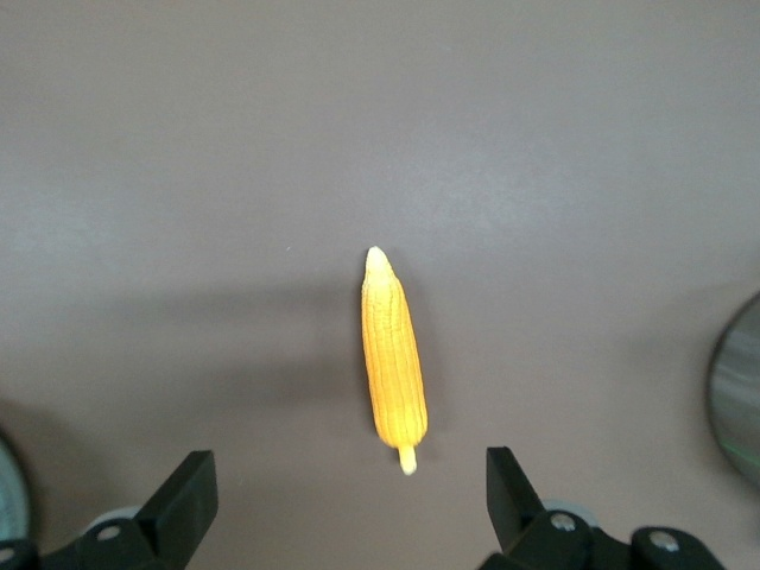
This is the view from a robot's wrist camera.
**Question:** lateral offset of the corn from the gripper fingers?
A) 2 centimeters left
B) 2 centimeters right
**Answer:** B)

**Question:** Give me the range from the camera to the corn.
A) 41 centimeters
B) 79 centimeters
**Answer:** A)

